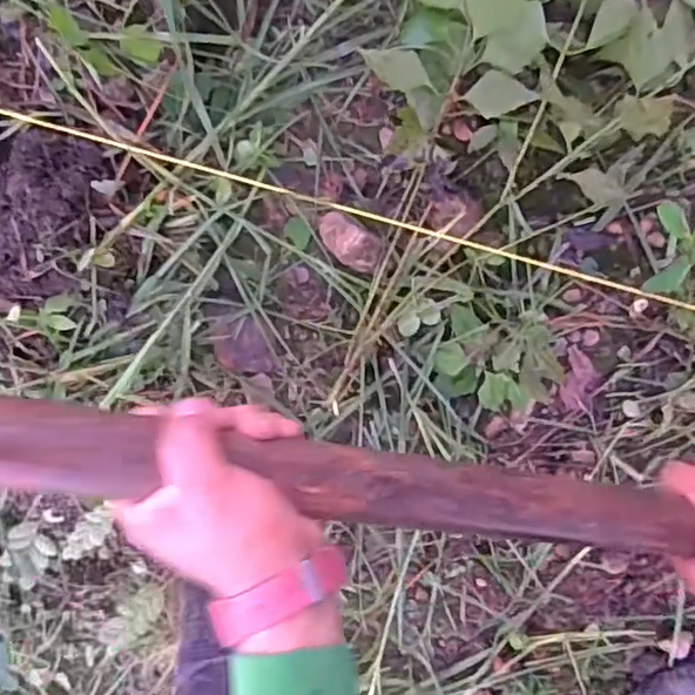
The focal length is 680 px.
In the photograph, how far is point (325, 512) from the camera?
14.47 inches

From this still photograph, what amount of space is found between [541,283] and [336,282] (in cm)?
24.7

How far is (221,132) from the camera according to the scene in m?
0.730

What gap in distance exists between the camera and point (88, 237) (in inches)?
29.33

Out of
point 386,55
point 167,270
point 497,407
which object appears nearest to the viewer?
point 386,55

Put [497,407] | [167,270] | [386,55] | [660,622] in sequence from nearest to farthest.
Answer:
[386,55]
[167,270]
[497,407]
[660,622]

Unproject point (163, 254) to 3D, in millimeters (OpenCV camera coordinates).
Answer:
(-214, -108, 791)

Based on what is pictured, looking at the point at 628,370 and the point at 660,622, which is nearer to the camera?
the point at 628,370

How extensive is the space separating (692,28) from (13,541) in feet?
3.305

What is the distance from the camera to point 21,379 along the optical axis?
0.811 m

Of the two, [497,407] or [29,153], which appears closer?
[29,153]

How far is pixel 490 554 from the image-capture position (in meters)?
0.941

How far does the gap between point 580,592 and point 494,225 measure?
0.537 meters

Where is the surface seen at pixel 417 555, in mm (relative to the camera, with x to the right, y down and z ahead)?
(97, 289, 945)

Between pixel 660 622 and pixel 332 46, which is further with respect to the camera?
pixel 660 622

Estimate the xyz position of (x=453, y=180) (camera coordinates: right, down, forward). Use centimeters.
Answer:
(11.7, -18.5, 75.1)

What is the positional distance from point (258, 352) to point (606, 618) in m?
0.622

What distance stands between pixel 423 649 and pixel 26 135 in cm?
85.8

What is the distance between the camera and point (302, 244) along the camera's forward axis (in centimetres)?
80.9

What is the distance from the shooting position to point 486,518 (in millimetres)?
410

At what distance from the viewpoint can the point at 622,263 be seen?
2.623 feet

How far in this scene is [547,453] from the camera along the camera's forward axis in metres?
0.883

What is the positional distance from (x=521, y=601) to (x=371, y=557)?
0.733 feet
